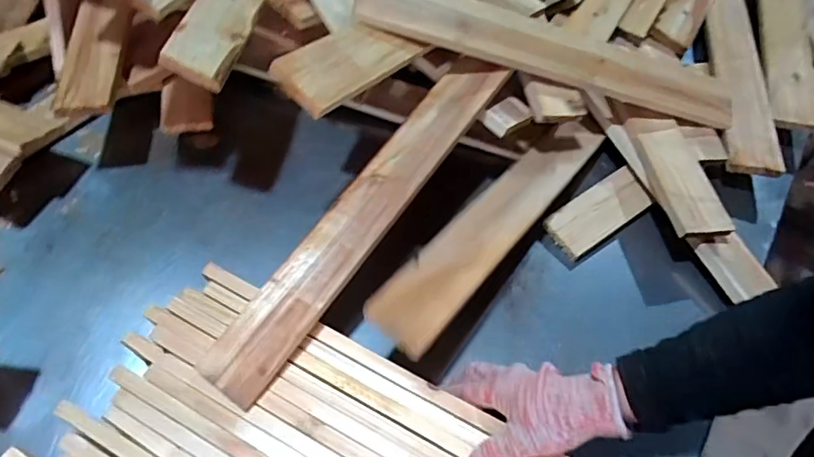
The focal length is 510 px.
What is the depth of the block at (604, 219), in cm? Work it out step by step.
Edge pixels: (553, 243), (639, 181)
True size ≈ 12.8 cm
Size in the image = √((639 − 553)² + (243 − 181)²) = 106 px
Distance = focal length × true size ÷ size in the image = 510 × 12.8 ÷ 106 = 61.6 cm
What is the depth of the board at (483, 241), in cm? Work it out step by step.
Edge pixels: (583, 124), (388, 335)
True size ≈ 31.1 cm
Size in the image = √((583 − 388)² + (335 − 124)²) = 287 px
Distance = focal length × true size ÷ size in the image = 510 × 31.1 ÷ 287 = 55.3 cm
